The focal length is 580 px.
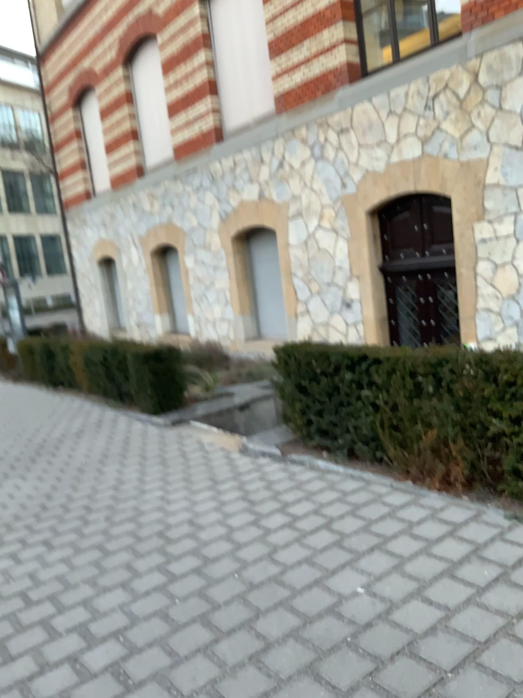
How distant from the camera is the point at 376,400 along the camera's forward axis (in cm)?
390

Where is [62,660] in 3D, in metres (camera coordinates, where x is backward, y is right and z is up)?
(-2.36, -0.80, -1.29)

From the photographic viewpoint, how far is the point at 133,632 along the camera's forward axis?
8.16ft

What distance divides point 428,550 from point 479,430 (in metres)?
0.87

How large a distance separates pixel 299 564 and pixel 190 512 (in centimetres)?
103

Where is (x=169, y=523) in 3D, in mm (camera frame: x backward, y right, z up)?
(-3514, -549, -1094)

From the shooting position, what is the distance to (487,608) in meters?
2.25

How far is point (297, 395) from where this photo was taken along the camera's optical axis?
180 inches

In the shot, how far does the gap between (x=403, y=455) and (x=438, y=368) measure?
0.66 meters

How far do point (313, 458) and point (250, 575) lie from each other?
1694mm

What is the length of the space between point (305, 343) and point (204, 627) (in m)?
2.44

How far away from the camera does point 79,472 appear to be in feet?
14.9

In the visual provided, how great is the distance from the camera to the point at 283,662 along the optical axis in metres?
2.05

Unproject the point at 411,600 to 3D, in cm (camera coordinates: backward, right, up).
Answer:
(-236, 61, -104)

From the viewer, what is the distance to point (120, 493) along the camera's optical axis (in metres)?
4.06

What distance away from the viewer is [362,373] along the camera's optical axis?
3947 millimetres

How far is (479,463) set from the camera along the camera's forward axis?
3.29 m
